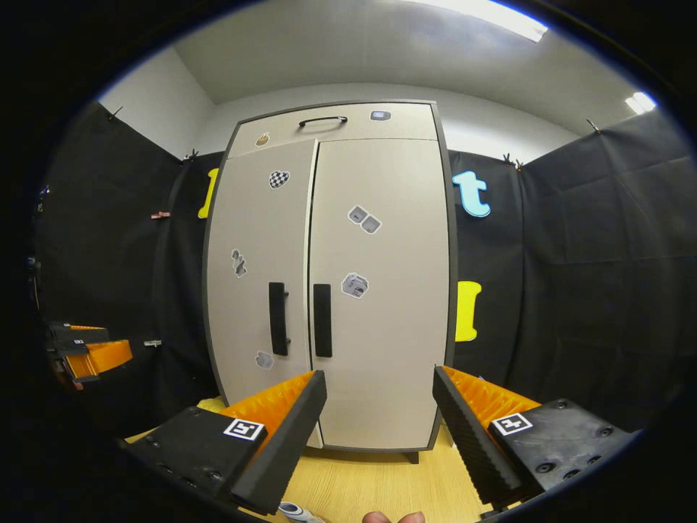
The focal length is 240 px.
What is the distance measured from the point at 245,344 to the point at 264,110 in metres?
1.634

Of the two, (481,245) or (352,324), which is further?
(481,245)

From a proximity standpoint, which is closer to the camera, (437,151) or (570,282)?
(437,151)

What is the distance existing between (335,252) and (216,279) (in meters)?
0.256

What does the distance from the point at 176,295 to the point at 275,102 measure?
60.23 inches

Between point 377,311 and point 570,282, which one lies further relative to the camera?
point 570,282

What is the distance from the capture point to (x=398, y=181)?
39.9 centimetres

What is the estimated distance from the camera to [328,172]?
0.406 meters

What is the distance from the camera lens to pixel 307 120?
17.87 inches

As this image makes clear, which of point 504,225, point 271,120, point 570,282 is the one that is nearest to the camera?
point 271,120

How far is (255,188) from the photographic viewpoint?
0.422 meters

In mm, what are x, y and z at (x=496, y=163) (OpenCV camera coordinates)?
(854, -672, 1062)

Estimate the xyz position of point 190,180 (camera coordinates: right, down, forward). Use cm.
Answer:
(-88.4, -50.4, 99.6)

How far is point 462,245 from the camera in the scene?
0.999 m

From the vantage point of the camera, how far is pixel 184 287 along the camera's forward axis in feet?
3.022

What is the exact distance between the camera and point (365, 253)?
0.384 m

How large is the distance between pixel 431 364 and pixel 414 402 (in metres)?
0.101

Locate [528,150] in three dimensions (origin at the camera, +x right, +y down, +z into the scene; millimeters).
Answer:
(1319, -975, 1165)

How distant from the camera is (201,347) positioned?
0.895 meters

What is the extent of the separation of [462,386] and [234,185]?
0.525 m

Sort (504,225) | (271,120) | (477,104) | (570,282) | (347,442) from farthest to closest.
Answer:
(477,104), (504,225), (570,282), (271,120), (347,442)

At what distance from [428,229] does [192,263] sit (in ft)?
3.486

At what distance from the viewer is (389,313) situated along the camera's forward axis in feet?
1.231
